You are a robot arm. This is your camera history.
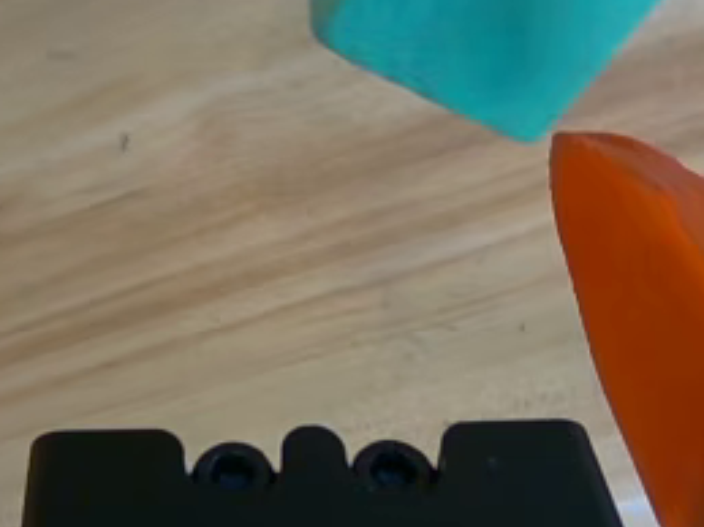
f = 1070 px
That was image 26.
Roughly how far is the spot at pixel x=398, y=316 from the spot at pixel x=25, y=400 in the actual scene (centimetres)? Around 10 cm
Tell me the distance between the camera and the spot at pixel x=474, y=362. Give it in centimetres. Around 26 cm
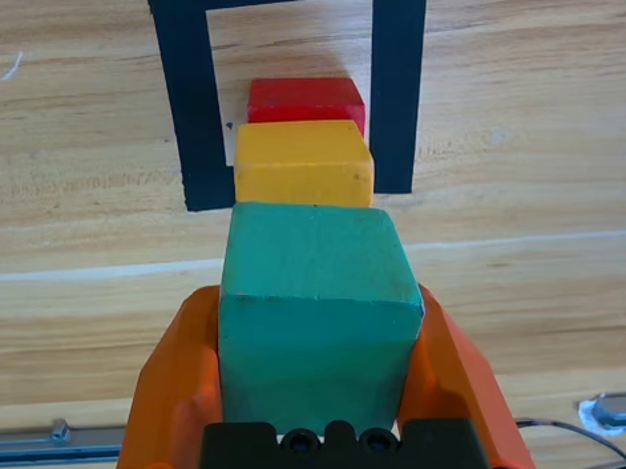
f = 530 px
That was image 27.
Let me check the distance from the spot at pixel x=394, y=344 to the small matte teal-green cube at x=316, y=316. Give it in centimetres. Around 2 cm
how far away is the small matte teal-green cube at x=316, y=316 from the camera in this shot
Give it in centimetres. Around 11 cm
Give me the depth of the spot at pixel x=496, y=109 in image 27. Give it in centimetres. Around 23 cm
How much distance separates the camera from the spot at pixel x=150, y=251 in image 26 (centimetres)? Around 24 cm
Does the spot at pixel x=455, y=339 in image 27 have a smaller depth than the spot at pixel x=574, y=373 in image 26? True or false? True
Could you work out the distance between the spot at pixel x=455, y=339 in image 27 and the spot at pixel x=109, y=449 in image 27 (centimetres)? Around 26 cm
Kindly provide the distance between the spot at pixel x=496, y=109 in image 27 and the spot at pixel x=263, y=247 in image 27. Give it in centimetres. Around 15 cm
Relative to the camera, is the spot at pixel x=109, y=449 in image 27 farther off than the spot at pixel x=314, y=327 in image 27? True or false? True
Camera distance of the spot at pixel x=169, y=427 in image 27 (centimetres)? Around 9 cm
